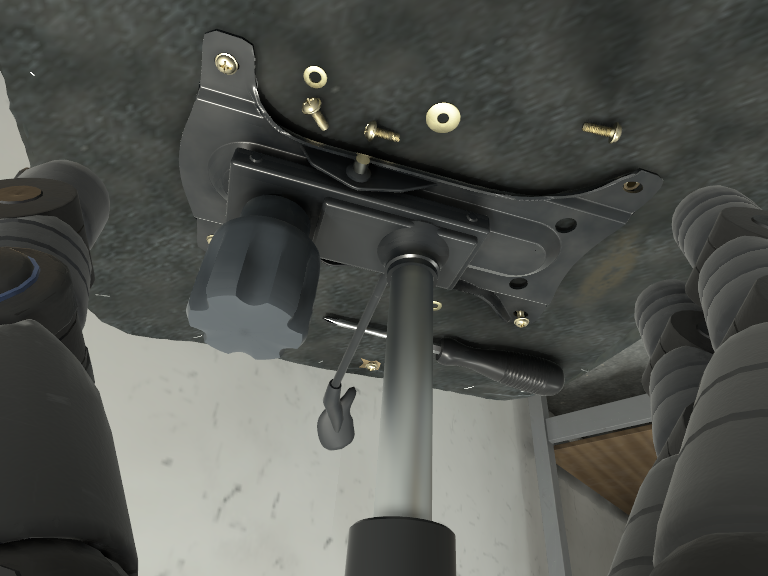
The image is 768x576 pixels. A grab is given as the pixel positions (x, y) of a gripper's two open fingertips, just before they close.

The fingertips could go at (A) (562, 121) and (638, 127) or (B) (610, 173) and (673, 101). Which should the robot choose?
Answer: A

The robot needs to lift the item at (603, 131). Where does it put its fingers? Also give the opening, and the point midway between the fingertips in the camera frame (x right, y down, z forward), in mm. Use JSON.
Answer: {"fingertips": [[543, 139], [660, 117]], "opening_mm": 66, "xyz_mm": [131, -96, 316]}

